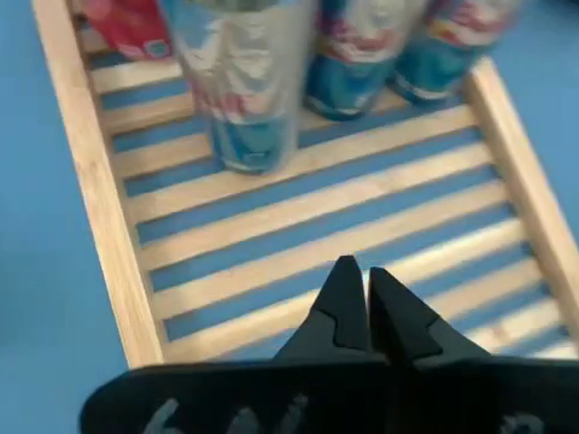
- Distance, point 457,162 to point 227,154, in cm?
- They're about 14.2 centimetres apart.
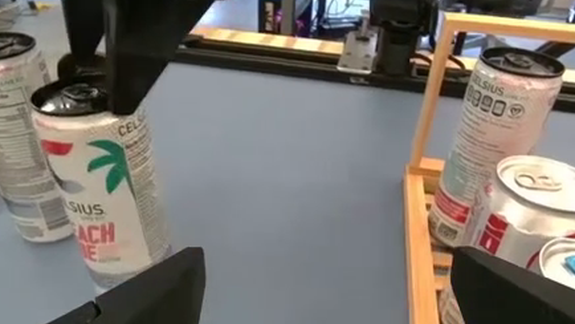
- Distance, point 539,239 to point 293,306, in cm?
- They're about 17.3 centimetres apart.
